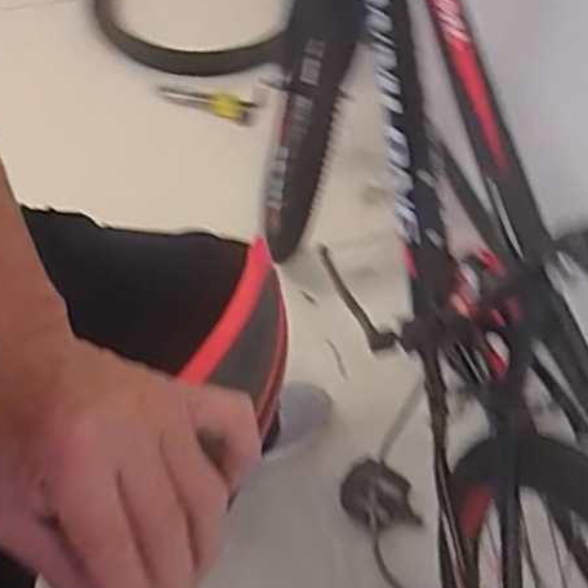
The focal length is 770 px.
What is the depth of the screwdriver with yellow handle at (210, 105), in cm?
131.6
